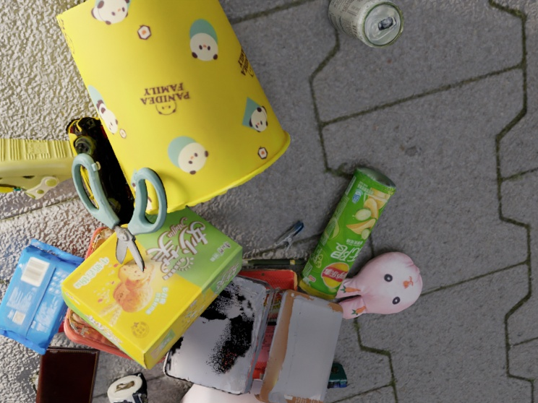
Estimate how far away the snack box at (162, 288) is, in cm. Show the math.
Opposite edges: (203, 218), (99, 332)
Actual size parallel to the image plane ≈ 21.6 cm
Size in the image = √((203 − 99)² + (332 − 218)²) = 154 px
Focal length ≈ 660 px
Depth = focal length × actual size / size in the image = 660 × 21.6 / 154 = 92.6 cm
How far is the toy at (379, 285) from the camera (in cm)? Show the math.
Opposite edges: (337, 291), (422, 290)
Actual size parallel to the image plane ≈ 14.5 cm
Size in the image = √((422 − 337)² + (291 − 290)²) = 85 px
Depth = focal length × actual size / size in the image = 660 × 14.5 / 85 = 112.6 cm
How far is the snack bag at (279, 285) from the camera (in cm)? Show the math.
Opposite edges: (244, 269), (261, 377)
Actual size parallel to the image plane ≈ 18.7 cm
Size in the image = √((261 − 244)² + (377 − 269)²) = 109 px
Depth = focal length × actual size / size in the image = 660 × 18.7 / 109 = 113.2 cm
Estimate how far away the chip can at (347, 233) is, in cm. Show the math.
Opposite edges: (379, 171), (313, 295)
Actual size parallel to the image plane ≈ 22.7 cm
Size in the image = √((379 − 313)² + (295 − 171)²) = 140 px
Depth = focal length × actual size / size in the image = 660 × 22.7 / 140 = 107.0 cm
